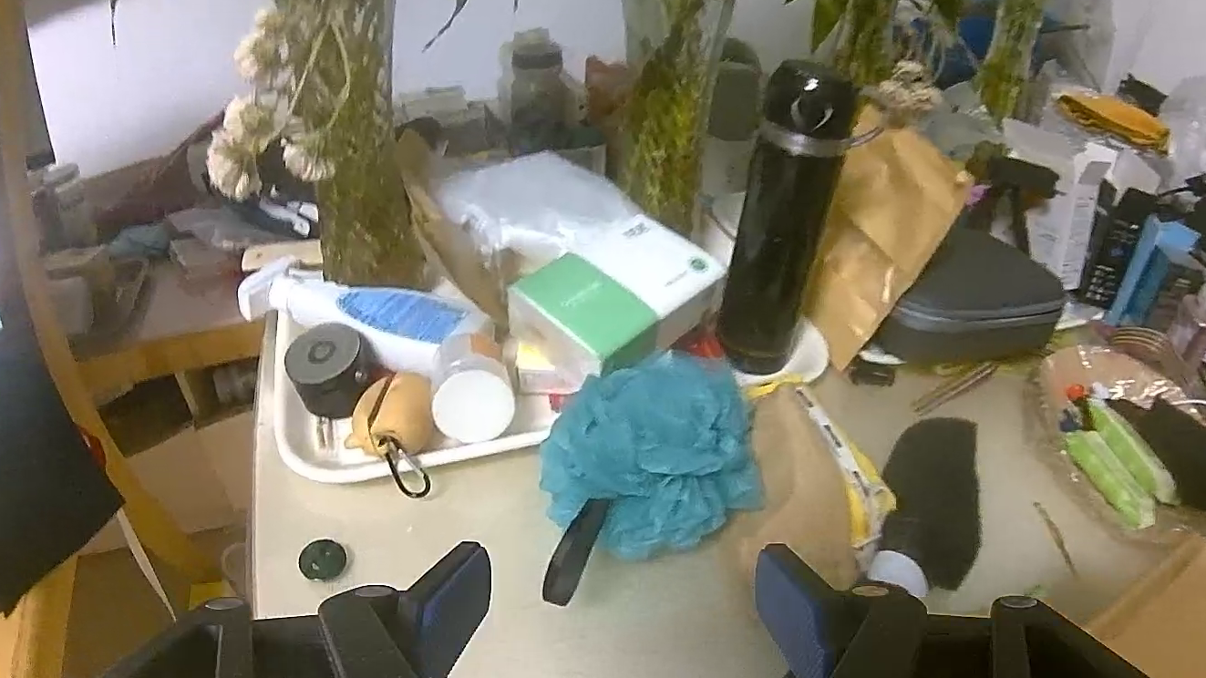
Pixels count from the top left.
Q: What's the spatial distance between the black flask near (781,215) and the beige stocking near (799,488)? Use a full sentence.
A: distance from the black flask near (781,215) to the beige stocking near (799,488) is roughly 19.0 cm
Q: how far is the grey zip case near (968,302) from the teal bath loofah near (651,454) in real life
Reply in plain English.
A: Straight-line distance, the teal bath loofah near (651,454) to the grey zip case near (968,302): 32.6 cm.
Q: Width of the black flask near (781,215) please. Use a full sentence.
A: The real width of the black flask near (781,215) is roughly 6.0 cm.
